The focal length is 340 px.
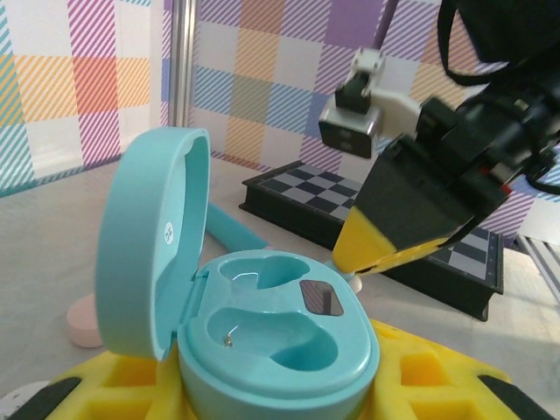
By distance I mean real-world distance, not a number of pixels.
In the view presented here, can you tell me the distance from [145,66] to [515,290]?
723 mm

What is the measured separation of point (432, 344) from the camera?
0.232 ft

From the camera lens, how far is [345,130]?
240 mm

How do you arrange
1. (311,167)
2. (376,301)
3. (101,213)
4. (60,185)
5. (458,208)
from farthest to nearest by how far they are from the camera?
(311,167)
(60,185)
(101,213)
(376,301)
(458,208)

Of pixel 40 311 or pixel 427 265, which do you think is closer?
pixel 40 311

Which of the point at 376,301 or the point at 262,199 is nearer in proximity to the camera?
the point at 376,301

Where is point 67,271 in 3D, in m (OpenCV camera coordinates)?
(-0.207, 0.061, 0.341)

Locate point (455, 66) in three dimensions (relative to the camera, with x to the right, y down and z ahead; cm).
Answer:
(30.6, -24.5, 57.7)

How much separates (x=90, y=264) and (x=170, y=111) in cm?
50.1

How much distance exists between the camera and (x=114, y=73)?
59.7cm

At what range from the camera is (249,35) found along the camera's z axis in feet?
2.232

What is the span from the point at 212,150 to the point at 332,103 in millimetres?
599

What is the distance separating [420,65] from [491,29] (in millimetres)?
448

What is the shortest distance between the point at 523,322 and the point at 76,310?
46.6 centimetres

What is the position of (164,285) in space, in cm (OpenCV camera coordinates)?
(-2.4, 1.6, 7.4)

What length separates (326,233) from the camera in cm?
46.2

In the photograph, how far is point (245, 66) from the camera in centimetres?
70.6

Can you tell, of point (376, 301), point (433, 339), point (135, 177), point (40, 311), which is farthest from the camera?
point (376, 301)

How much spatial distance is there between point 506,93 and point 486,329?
276 millimetres

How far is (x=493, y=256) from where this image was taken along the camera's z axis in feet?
1.448

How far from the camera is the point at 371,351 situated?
0.207ft

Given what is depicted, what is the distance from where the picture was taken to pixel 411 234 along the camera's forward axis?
18.2 cm

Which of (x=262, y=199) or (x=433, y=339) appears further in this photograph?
(x=262, y=199)
